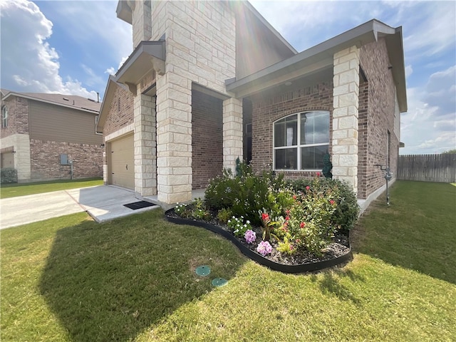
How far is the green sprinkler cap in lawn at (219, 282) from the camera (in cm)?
227.5
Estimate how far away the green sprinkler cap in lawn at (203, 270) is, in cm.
249.0
